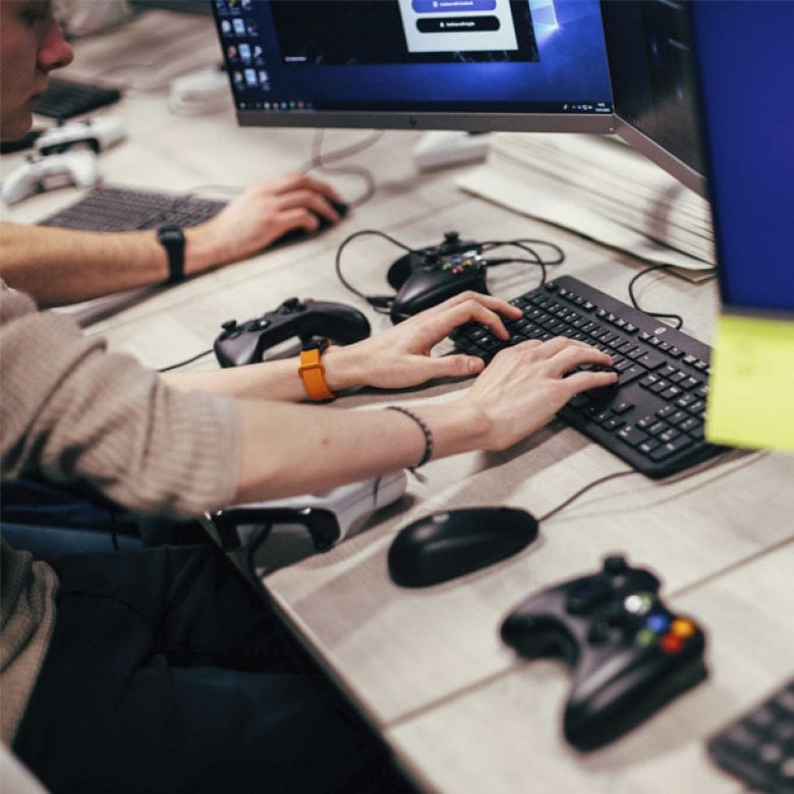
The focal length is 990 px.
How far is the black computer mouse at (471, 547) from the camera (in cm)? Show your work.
Opposite edges: (387, 568), (536, 519)
Physical size ≈ 12.8 cm
Size in pixels = √((536 − 387)² + (568 − 519)²) = 157 px
Distance = focal length × physical size / size in pixels = 990 × 12.8 / 157 = 80.7 cm
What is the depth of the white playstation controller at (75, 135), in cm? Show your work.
Opposite edges: (34, 147), (126, 129)
Physical size ≈ 18.5 cm
Size in pixels = √((126 − 34)² + (147 − 129)²) = 94 px
Distance = focal length × physical size / size in pixels = 990 × 18.5 / 94 = 194.8 cm
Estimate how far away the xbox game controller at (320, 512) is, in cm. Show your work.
Opposite edges: (214, 531), (406, 490)
Physical size ≈ 17.3 cm
Size in pixels = √((406 − 214)² + (531 − 490)²) = 196 px
Distance = focal length × physical size / size in pixels = 990 × 17.3 / 196 = 87.4 cm
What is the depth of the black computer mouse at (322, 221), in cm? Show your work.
Opposite edges: (277, 246), (341, 201)
Physical size ≈ 12.1 cm
Size in pixels = √((341 − 277)² + (246 − 201)²) = 78 px
Distance = focal length × physical size / size in pixels = 990 × 12.1 / 78 = 153.6 cm
